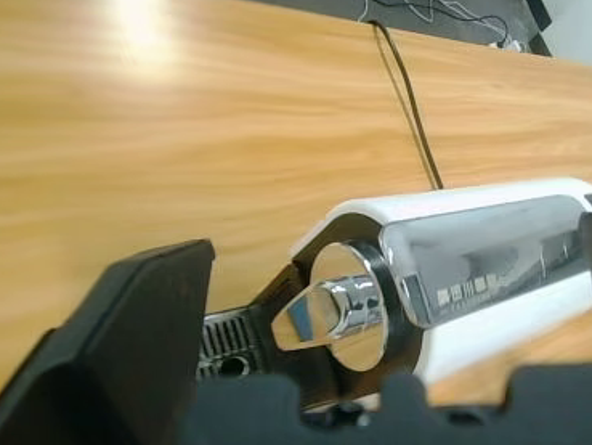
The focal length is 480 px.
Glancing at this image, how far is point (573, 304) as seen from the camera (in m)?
0.253

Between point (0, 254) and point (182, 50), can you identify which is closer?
point (0, 254)

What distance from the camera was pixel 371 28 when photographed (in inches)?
24.32

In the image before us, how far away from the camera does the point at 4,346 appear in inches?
12.53

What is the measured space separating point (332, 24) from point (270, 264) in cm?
32.2

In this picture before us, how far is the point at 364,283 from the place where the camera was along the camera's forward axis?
8.52 inches

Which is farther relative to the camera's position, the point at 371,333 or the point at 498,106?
the point at 498,106

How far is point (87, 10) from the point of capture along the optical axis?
1.485 ft

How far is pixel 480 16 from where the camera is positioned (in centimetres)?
218.0

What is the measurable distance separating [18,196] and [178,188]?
0.343 ft

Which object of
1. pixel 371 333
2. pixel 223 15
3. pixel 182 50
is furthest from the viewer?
pixel 223 15

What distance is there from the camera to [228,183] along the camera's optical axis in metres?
0.433

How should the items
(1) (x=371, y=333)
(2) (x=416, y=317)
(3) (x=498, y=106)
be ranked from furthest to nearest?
1. (3) (x=498, y=106)
2. (1) (x=371, y=333)
3. (2) (x=416, y=317)

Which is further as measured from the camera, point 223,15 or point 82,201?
point 223,15

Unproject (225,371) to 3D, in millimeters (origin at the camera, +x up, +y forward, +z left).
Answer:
(-104, 337, 49)

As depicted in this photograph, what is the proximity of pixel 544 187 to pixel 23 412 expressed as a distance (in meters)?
0.277

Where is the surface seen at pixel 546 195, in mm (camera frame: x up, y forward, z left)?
(17, 263, -146)

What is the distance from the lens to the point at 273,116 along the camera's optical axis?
1.603ft

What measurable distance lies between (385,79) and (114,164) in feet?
1.097

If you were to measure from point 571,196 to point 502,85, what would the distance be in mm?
503

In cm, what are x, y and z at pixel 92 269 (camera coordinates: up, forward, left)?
(-3.4, 35.9, 13.8)

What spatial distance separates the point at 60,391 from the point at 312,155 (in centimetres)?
42.2

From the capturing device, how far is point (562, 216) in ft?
0.838
